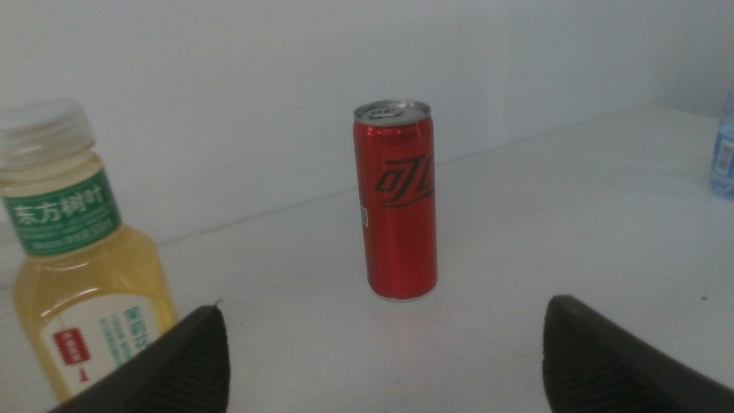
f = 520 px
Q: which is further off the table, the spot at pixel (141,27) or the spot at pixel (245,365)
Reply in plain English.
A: It's the spot at pixel (141,27).
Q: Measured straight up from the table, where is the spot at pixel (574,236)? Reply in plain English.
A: Its height is 0.000 m.
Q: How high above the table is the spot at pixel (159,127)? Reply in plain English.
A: It's 0.119 m up.
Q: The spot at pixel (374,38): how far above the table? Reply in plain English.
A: It's 0.164 m up.
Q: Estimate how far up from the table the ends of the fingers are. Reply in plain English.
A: The tips are 0.169 m up.
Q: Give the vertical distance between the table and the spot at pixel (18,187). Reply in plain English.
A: Its height is 0.181 m.
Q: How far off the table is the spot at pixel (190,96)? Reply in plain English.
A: Its height is 0.142 m.
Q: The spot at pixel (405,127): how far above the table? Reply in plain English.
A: Its height is 0.146 m.
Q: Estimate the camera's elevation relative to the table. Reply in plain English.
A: It's 0.248 m up.
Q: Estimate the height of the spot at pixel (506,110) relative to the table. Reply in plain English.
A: It's 0.047 m up.
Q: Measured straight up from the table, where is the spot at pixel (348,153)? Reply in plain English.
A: Its height is 0.045 m.
